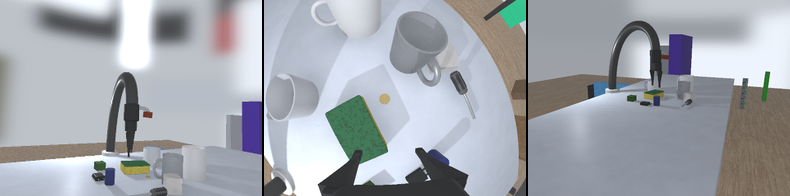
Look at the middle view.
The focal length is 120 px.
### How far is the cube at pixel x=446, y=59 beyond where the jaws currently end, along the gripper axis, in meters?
0.033 meters

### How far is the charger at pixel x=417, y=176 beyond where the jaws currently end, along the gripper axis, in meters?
0.061 meters

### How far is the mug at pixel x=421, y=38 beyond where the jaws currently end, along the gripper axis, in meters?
0.041 meters

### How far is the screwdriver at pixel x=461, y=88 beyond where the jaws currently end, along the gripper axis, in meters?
0.060 meters

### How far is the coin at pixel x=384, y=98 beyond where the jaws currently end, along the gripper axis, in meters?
0.075 meters

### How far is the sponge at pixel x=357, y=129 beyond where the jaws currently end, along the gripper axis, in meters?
0.040 meters

